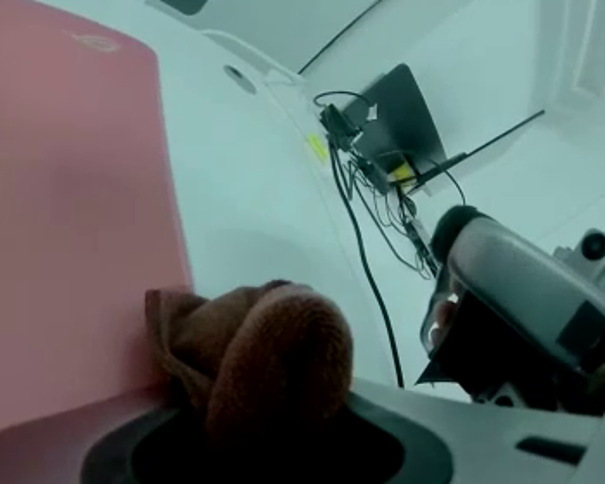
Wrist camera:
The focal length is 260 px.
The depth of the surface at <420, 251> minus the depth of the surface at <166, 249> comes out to 618 mm.
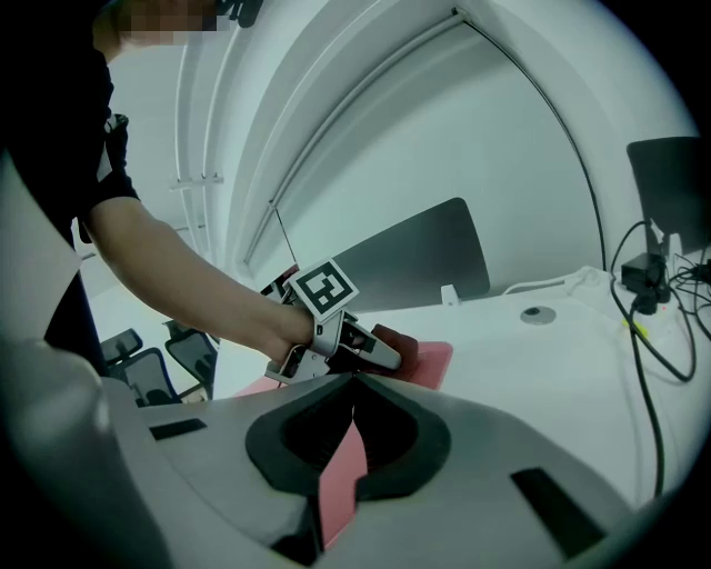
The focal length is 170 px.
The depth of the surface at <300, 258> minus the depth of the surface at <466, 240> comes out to 988 mm.
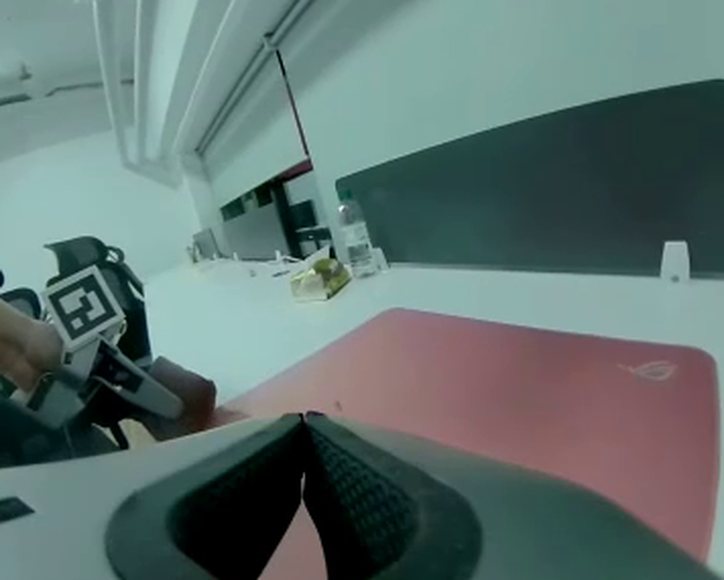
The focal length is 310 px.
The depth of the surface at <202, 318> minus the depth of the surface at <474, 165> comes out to 256 mm.
